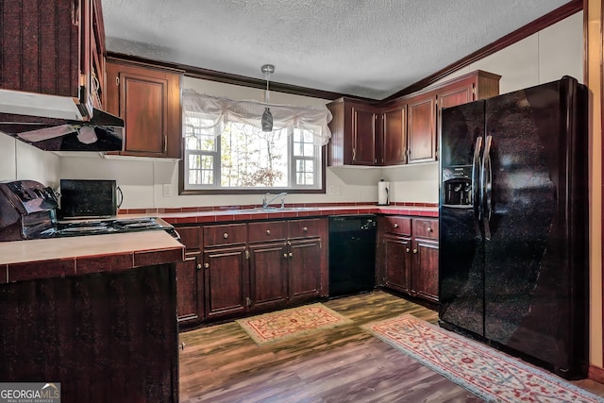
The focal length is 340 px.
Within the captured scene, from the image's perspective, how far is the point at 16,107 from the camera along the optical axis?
1271 mm

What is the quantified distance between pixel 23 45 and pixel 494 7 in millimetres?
3118

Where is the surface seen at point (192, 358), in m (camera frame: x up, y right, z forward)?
(-1.07, -0.75, 2.30)

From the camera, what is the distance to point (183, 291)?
2723 millimetres

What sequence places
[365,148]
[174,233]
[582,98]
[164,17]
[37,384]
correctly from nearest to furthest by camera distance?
[37,384] < [174,233] < [582,98] < [164,17] < [365,148]

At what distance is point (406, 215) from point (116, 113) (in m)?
2.76

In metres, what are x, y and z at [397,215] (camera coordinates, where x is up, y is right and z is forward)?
(-0.15, 1.00, 3.51)

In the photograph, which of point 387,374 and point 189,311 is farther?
point 189,311

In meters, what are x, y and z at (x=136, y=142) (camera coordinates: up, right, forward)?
(0.48, -1.37, 2.79)

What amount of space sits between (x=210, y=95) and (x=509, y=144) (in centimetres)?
266

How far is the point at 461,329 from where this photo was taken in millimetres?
2623

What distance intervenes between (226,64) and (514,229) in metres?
2.85

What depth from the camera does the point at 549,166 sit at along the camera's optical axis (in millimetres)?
2070

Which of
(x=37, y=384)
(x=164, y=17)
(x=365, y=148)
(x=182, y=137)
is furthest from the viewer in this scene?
(x=365, y=148)

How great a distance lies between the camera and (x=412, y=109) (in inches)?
146

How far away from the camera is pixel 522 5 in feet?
8.81

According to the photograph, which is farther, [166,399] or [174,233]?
[174,233]

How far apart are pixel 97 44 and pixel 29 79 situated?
4.22 ft

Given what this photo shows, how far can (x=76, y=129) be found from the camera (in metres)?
1.90

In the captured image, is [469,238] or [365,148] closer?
[469,238]

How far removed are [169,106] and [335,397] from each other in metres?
2.54

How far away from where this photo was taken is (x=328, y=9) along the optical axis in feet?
8.43

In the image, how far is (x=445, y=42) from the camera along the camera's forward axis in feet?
10.5
